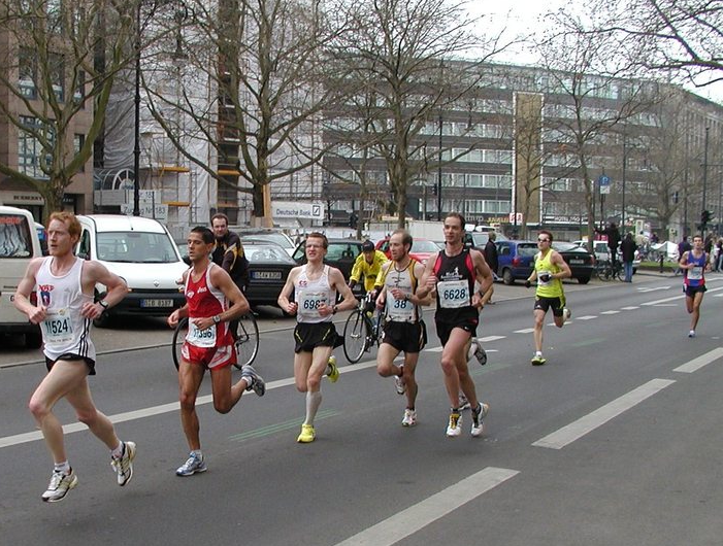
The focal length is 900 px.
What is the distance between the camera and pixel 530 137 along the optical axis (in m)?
45.5

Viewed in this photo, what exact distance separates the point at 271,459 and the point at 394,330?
1.74 meters

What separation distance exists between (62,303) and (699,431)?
5665mm

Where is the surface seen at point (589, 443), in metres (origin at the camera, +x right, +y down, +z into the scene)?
(1.91, 1.43, 7.58)

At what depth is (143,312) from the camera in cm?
1514

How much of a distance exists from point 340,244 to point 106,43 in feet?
27.7

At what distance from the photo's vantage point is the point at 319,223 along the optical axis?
59774 millimetres

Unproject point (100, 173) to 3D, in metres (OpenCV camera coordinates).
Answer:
(-15.69, -5.98, 53.89)

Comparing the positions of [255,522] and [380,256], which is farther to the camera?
[380,256]

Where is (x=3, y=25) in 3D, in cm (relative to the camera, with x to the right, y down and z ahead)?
(-893, -619, 2232)

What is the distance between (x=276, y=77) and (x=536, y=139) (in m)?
20.1

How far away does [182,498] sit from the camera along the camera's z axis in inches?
226

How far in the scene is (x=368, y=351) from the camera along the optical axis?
1327 cm

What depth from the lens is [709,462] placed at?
6.99 metres

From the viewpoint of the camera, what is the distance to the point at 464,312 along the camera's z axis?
7.67m

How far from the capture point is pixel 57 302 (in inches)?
220

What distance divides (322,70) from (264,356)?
18.5 meters

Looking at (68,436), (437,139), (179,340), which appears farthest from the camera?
(437,139)

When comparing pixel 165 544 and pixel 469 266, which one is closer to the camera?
pixel 165 544

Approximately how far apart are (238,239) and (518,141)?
37.1 m

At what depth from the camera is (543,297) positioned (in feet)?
42.1

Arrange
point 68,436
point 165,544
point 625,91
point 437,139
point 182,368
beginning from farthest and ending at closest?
1. point 437,139
2. point 625,91
3. point 68,436
4. point 182,368
5. point 165,544

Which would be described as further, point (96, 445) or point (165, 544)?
point (96, 445)
